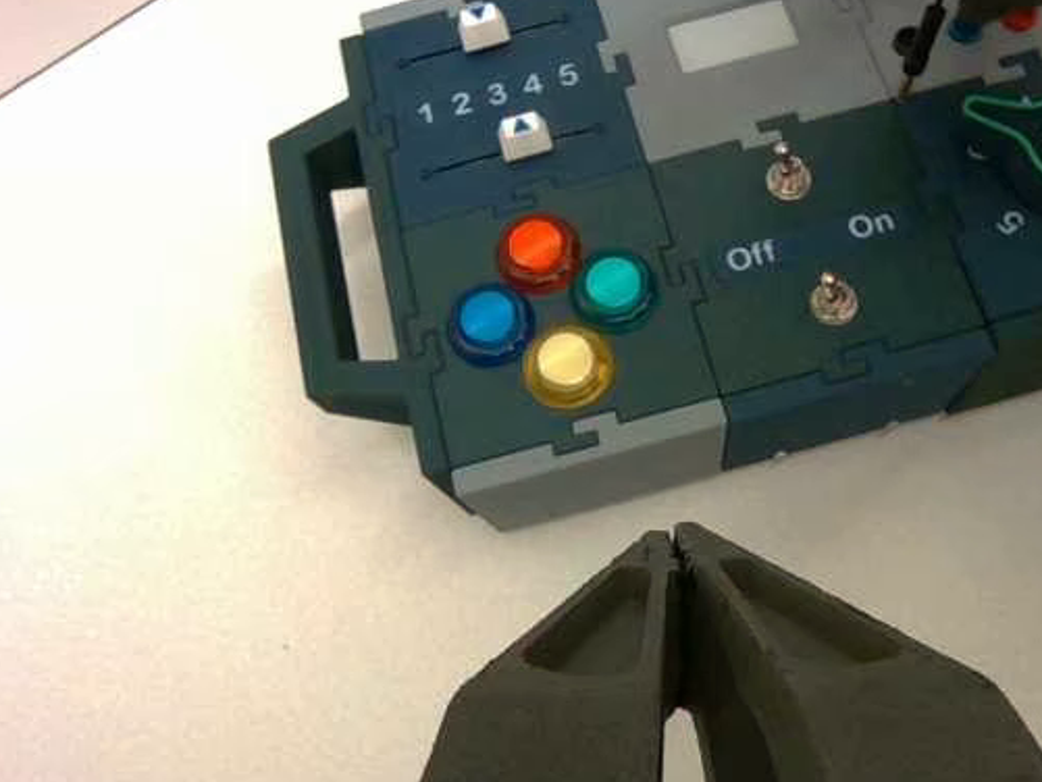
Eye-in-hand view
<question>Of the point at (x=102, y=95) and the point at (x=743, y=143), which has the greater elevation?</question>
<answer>The point at (x=743, y=143) is higher.</answer>
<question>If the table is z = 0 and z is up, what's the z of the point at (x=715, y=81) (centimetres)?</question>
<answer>It's 7.9 centimeters up.</answer>
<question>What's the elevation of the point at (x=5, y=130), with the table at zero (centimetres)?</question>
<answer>It's 0.0 centimeters up.</answer>
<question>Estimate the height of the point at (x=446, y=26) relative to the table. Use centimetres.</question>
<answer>Its height is 7.8 centimeters.</answer>
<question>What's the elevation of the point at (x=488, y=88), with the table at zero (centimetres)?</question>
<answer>It's 7.8 centimeters up.</answer>
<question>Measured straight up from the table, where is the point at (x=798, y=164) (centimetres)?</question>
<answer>Its height is 8.2 centimeters.</answer>
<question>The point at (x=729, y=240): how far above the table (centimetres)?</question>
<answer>It's 8.1 centimeters up.</answer>
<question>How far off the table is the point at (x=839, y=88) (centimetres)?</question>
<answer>It's 8.1 centimeters up.</answer>
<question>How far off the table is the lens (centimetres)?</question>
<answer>The camera is at 38.6 centimeters.</answer>
